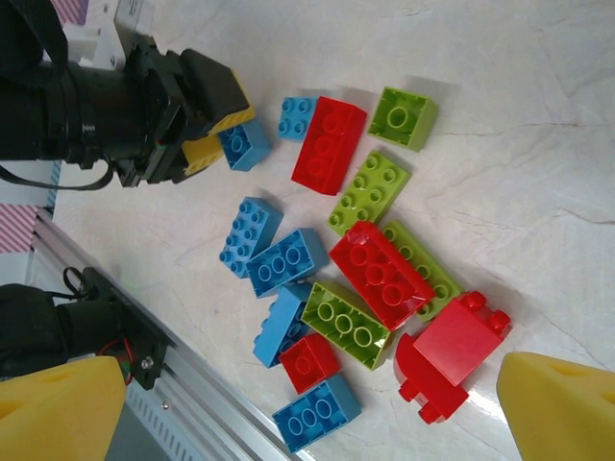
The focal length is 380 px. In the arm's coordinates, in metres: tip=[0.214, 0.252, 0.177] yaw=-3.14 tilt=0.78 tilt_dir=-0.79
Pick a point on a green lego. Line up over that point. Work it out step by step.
Green lego: at (379, 181)
Where the gripper would land: (453, 307)
Offset right in the picture ~ -0.050 m
Offset up in the picture ~ 0.079 m
Picture right, in the arm's axes = (cos(yaw), sin(yaw)) = (cos(-3.14), sin(-3.14)) = (-1.000, -0.002)
Picture up, in the arm's axes = (-sin(yaw), cos(yaw)) = (0.002, -1.000)
Move = offset right * picture right + offset up * picture up = -0.050 * (-1.000, -0.002) + 0.079 * (0.002, -1.000) = (0.050, -0.079) m
New position = tip + move = (0.214, 0.252) + (0.050, -0.079) = (0.264, 0.173) m
Length of the move = sqrt(0.050**2 + (-0.079)**2) = 0.093 m
Lined up before the move (within 0.02 m)? 0.093 >= 0.02, so no
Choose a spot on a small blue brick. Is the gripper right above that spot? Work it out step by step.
Small blue brick: at (330, 405)
Where the gripper would land: (453, 307)
Offset right in the picture ~ -0.087 m
Offset up in the picture ~ -0.075 m
Picture right, in the arm's axes = (cos(yaw), sin(yaw)) = (cos(-3.14), sin(-3.14)) = (-1.000, -0.002)
Picture up, in the arm's axes = (-sin(yaw), cos(yaw)) = (0.002, -1.000)
Move = offset right * picture right + offset up * picture up = -0.087 * (-1.000, -0.002) + (-0.075) * (0.002, -1.000) = (0.087, 0.075) m
New position = tip + move = (0.214, 0.252) + (0.087, 0.075) = (0.301, 0.327) m
Length of the move = sqrt(0.087**2 + 0.075**2) = 0.115 m
Lined up (within 0.02 m)? 0.115 >= 0.02, so no
